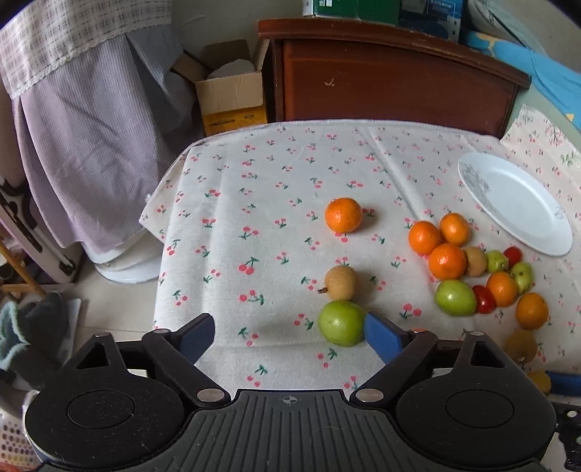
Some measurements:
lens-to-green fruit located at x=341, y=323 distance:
157 mm
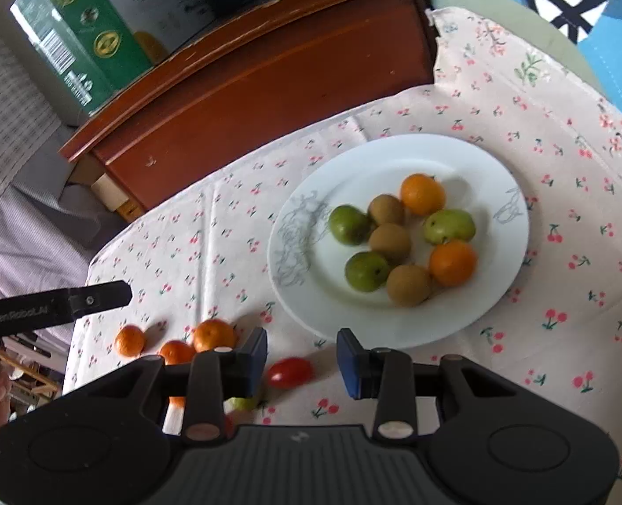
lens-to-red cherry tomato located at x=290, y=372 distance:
196 mm
